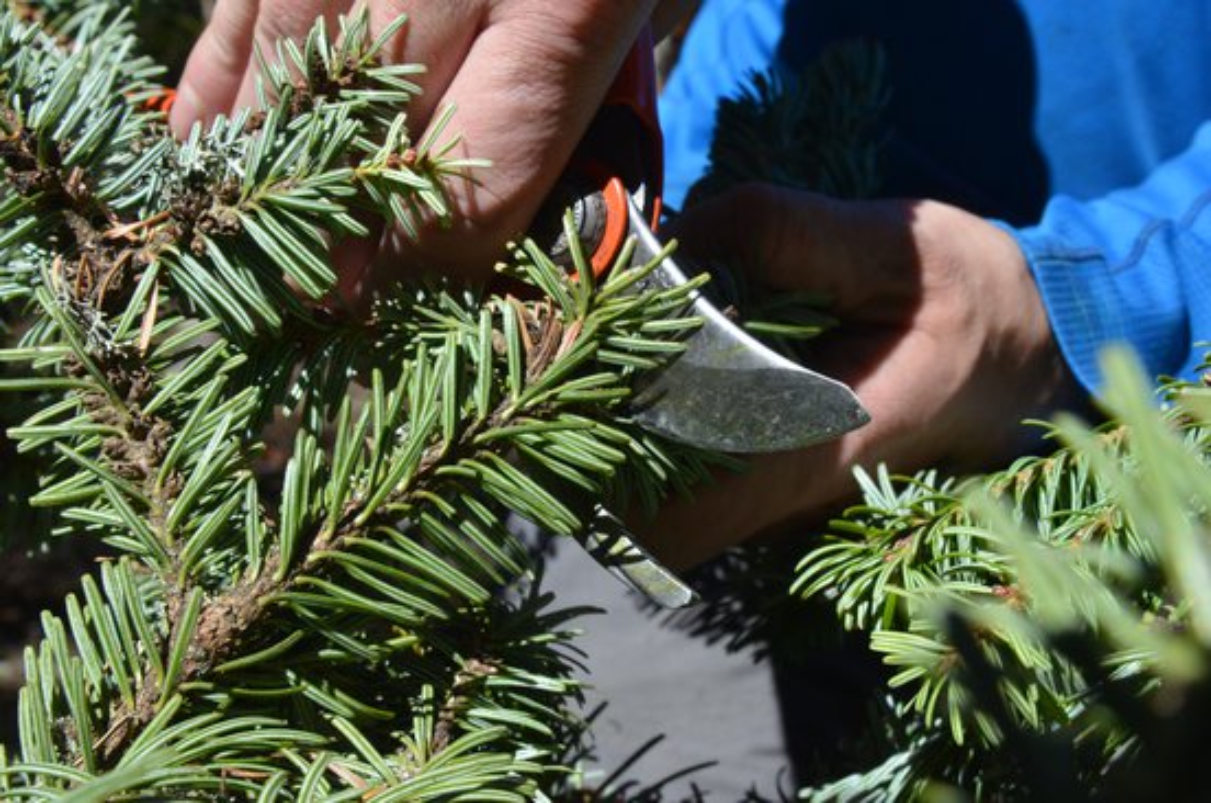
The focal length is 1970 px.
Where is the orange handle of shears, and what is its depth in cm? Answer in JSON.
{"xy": [626, 150], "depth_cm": 40.9}
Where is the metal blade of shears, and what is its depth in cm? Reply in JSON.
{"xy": [733, 382], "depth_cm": 37.7}
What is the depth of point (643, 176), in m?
0.404
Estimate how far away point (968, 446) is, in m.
0.506
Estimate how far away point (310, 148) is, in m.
0.362
